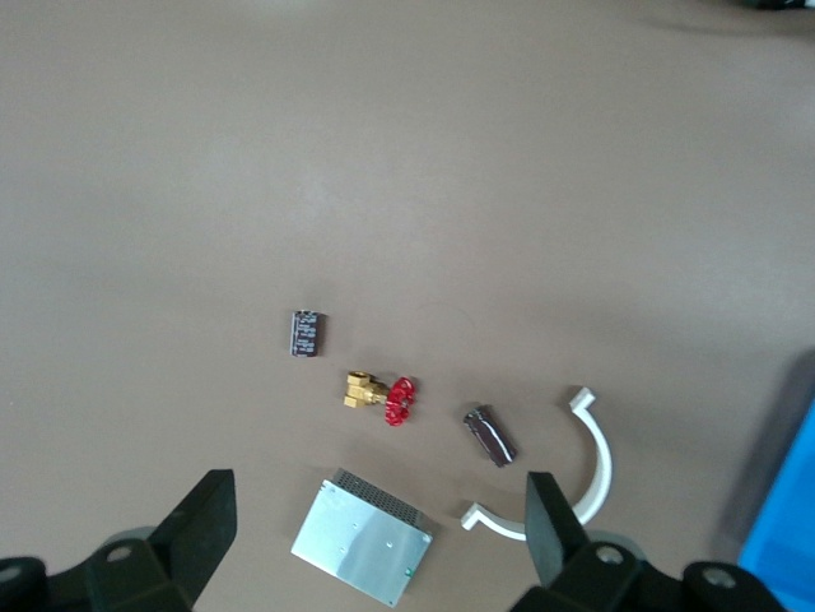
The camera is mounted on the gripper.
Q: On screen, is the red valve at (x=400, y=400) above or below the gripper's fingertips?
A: above
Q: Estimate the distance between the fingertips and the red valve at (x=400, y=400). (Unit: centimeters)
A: 34.2
